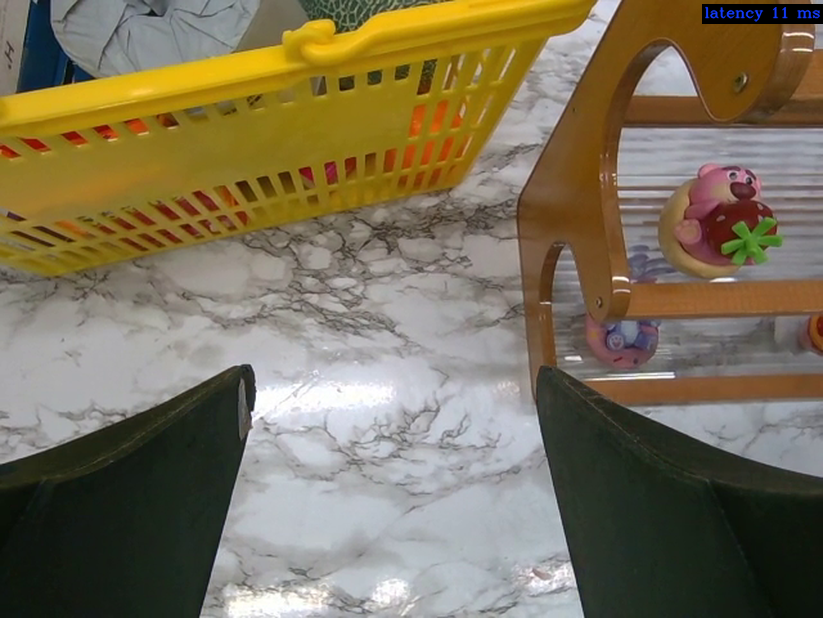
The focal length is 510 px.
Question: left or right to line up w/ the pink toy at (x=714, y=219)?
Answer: Right.

